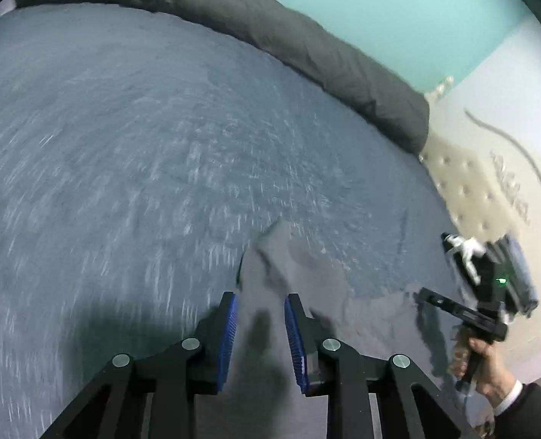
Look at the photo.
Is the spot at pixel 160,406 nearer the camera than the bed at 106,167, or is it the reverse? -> spot at pixel 160,406
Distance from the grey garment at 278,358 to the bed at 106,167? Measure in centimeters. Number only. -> 19.3
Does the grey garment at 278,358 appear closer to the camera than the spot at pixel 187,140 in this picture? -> yes
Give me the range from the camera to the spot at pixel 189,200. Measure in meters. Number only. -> 0.180
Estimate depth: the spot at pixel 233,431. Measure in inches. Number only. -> 3.9
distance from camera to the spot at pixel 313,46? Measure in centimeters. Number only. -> 61.3
